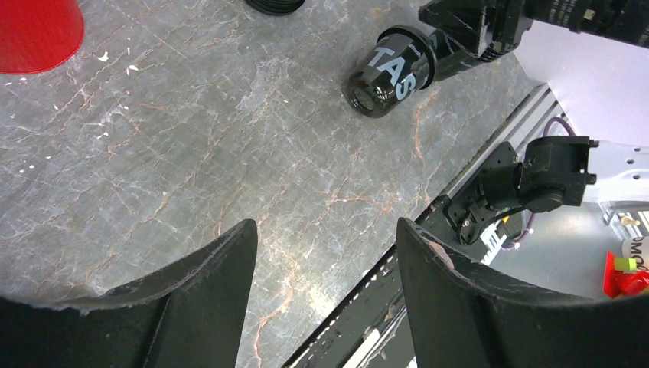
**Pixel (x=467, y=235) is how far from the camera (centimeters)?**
48.1

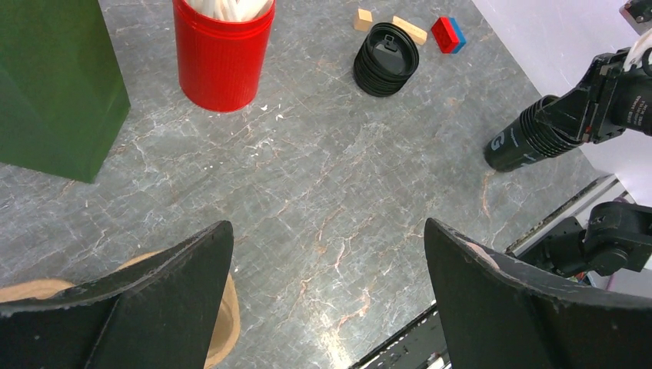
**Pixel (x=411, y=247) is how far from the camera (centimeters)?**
47.1

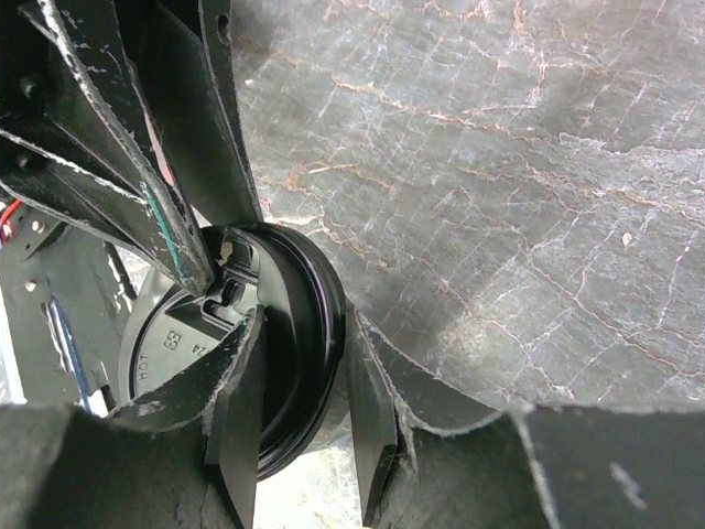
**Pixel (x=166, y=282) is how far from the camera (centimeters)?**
17.3

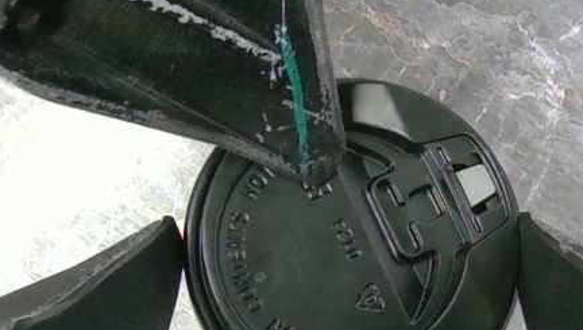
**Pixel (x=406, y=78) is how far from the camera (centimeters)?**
26.1

